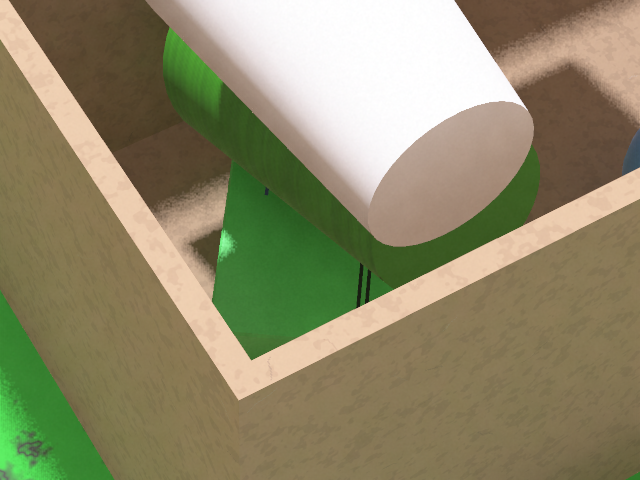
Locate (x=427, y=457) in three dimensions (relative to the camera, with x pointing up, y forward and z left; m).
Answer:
(-0.057, 0.491, -0.028)

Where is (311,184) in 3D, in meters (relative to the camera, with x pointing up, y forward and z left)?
(0.016, 0.539, 0.002)

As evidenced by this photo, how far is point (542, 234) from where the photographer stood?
437 millimetres

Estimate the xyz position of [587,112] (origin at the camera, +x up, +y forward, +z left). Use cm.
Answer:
(4.5, 67.3, -9.5)

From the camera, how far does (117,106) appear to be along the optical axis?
0.638m

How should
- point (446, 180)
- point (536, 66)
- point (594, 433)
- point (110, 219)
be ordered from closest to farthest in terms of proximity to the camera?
point (110, 219)
point (446, 180)
point (594, 433)
point (536, 66)

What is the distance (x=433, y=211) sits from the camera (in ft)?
1.580

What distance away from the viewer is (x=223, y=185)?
2.131 feet

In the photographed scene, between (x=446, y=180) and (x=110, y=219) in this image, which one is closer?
(x=110, y=219)

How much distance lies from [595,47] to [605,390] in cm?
20.1

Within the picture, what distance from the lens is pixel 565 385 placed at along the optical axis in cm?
50.6

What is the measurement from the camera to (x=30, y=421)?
59.8 centimetres

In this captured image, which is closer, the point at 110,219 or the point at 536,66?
the point at 110,219

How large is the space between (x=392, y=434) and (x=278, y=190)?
4.57 inches

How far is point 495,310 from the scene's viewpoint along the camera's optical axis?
446 millimetres

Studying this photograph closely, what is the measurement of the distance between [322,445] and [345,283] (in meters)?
0.149

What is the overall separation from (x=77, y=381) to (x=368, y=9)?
0.168 metres

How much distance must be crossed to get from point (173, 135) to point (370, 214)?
0.208 m

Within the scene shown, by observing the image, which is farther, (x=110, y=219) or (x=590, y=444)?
(x=590, y=444)

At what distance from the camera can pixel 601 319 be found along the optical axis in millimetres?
485

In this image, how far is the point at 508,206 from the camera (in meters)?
0.546

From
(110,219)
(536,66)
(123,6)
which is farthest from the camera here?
(536,66)

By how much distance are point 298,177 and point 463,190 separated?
0.075 meters
